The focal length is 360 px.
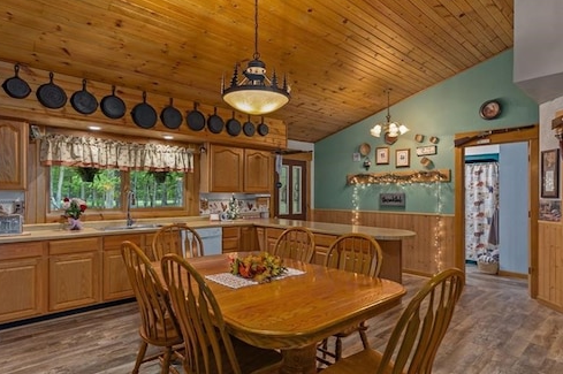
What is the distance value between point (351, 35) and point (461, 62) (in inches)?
78.5

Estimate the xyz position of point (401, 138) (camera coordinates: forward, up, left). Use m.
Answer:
(5.93, 0.79, -1.97)

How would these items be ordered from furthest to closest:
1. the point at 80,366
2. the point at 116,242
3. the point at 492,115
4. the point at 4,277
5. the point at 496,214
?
the point at 496,214
the point at 492,115
the point at 116,242
the point at 4,277
the point at 80,366

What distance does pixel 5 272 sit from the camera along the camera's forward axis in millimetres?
3280

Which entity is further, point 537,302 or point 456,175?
point 456,175

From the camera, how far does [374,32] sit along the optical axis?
4.03 m

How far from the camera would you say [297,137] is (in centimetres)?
679

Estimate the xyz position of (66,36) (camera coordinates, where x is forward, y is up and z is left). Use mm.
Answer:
(3232, 1308, 1868)

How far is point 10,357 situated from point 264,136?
389cm

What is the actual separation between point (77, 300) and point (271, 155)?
332 centimetres

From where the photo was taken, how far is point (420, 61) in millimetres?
4831

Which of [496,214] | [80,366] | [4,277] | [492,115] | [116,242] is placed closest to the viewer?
[80,366]

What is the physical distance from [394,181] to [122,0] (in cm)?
455

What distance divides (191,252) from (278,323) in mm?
2614

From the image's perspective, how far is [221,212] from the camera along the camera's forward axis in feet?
18.0

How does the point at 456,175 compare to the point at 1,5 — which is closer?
the point at 1,5

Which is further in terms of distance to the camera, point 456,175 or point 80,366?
point 456,175

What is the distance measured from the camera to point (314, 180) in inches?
285

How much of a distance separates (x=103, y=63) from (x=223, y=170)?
2048 mm

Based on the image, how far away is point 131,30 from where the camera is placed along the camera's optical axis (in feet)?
10.9

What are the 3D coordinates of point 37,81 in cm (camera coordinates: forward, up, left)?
(358, 102, 235)

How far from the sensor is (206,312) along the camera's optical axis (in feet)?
4.97

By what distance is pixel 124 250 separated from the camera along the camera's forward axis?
219cm
